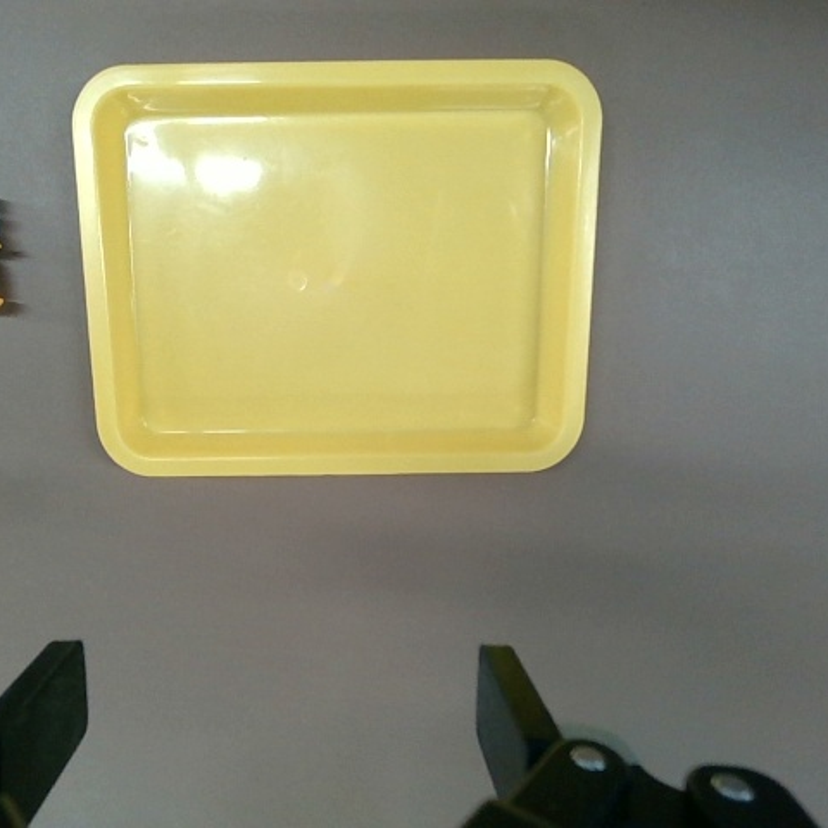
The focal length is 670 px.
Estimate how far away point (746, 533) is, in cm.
50.2
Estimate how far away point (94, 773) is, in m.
0.543
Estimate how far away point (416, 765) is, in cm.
54.0
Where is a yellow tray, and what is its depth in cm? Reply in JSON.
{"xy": [338, 268], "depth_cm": 46.3}
